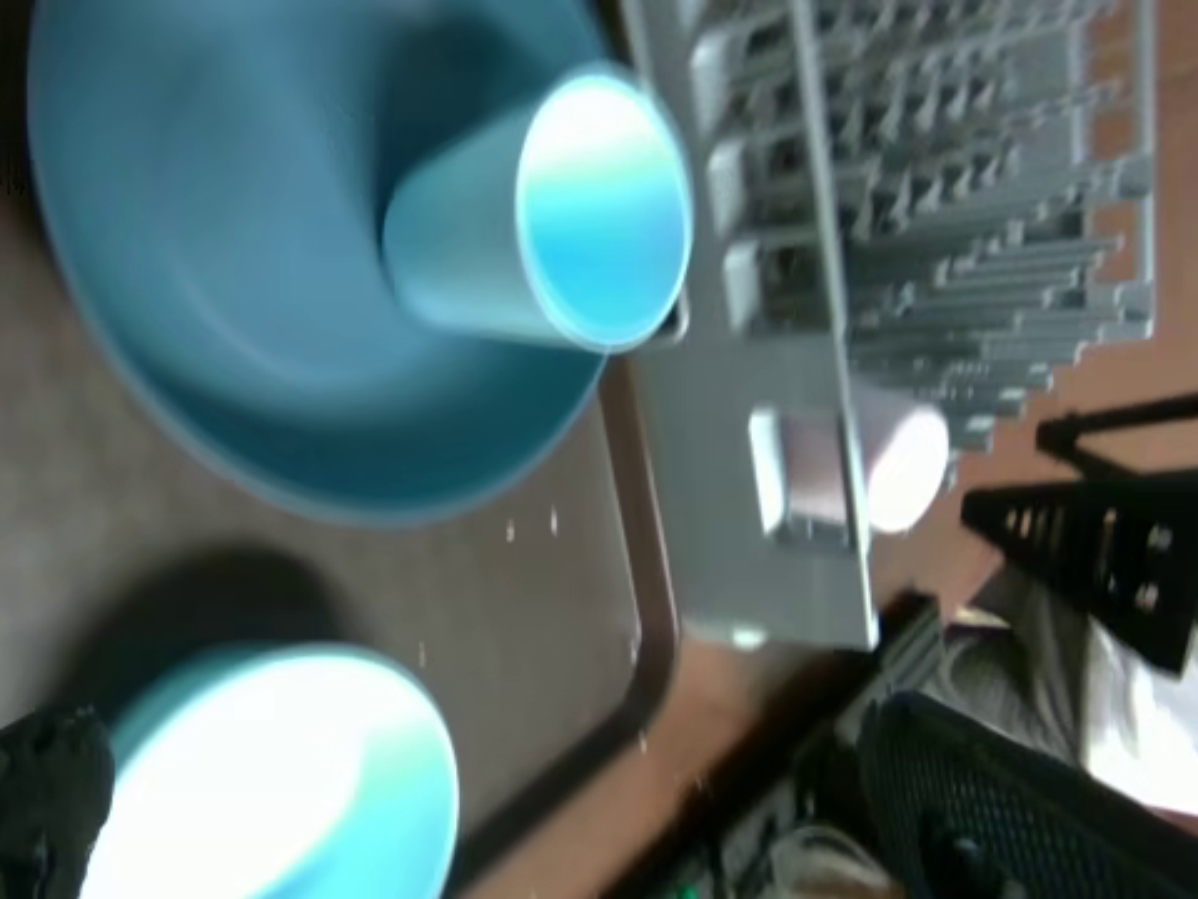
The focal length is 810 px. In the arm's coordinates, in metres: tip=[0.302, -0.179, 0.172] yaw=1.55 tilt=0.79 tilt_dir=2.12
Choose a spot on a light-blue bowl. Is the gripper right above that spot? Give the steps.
Light-blue bowl: at (283, 745)
Where the gripper would land: (69, 535)
Error right in the image ≈ 0.064 m
Error up in the image ≈ -0.076 m
Image right, in the arm's axes = (cos(yaw), sin(yaw)) = (cos(1.55), sin(1.55)) = (0.021, 1.000)
Image up, in the arm's axes = (-sin(yaw), cos(yaw)) = (-1.000, 0.021)
Move = error right · image right + error up · image up = 0.064 · (0.021, 1.000) + (-0.076) · (-1.000, 0.021) = (0.077, 0.062) m
Target = tip + move = (0.302, -0.179) + (0.077, 0.062) = (0.379, -0.117) m
Distance to move = √(0.077² + 0.062²) = 0.099 m
Lined up (within 0.02 m)? 0.099 ≥ 0.02, so no
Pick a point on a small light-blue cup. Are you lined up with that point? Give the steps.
Small light-blue cup: at (492, 258)
Where the gripper would land: (69, 535)
Error right in the image ≈ 0.094 m
Error up in the image ≈ 0.080 m
Image right, in the arm's axes = (cos(yaw), sin(yaw)) = (cos(1.55), sin(1.55)) = (0.021, 1.000)
Image up, in the arm's axes = (-sin(yaw), cos(yaw)) = (-1.000, 0.021)
Move = error right · image right + error up · image up = 0.094 · (0.021, 1.000) + 0.080 · (-1.000, 0.021) = (-0.078, 0.096) m
Target = tip + move = (0.302, -0.179) + (-0.078, 0.096) = (0.224, -0.083) m
Distance to move = √((-0.078)² + 0.096²) = 0.124 m
Lined up (within 0.02 m)? 0.124 ≥ 0.02, so no
